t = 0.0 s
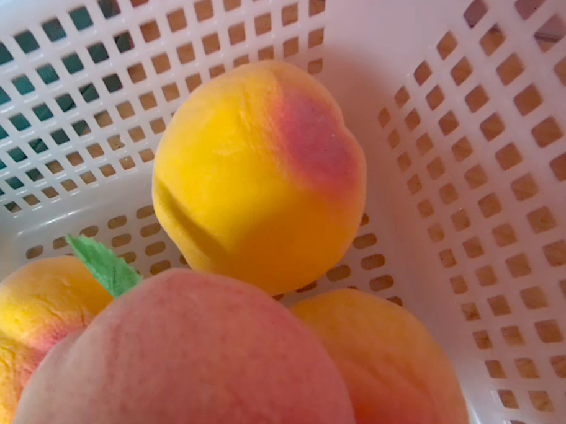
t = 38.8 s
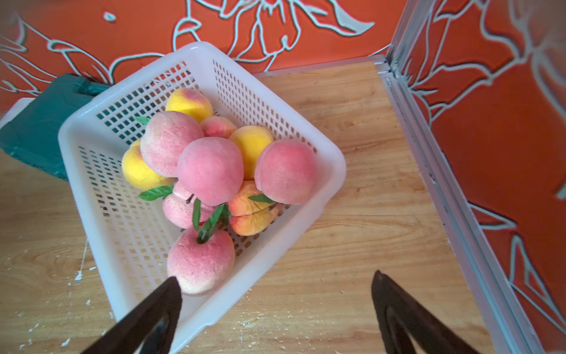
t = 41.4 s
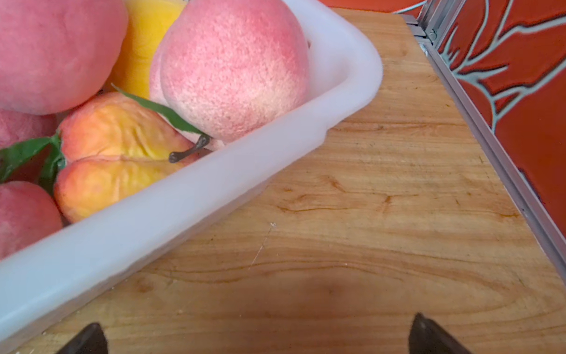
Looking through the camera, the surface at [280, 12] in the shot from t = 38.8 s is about 38.5 centimetres away.
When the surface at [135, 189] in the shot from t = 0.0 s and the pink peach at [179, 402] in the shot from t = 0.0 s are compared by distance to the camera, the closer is the pink peach at [179, 402] in the shot from t = 0.0 s.
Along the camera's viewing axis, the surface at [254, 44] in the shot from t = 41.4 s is 12.0 centimetres out.
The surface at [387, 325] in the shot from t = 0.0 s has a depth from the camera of 13.4 centimetres.
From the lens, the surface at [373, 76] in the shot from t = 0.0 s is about 19.9 centimetres away.
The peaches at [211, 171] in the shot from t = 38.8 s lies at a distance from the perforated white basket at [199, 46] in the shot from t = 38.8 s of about 25.8 centimetres.
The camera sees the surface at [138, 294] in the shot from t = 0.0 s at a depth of 8.8 centimetres.
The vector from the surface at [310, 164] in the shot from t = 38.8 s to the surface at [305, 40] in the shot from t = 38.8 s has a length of 33.6 centimetres.
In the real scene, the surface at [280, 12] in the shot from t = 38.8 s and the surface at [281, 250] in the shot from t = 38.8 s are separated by 40.8 centimetres, point to point.
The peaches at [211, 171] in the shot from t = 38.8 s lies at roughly 20.6 centimetres from the camera.
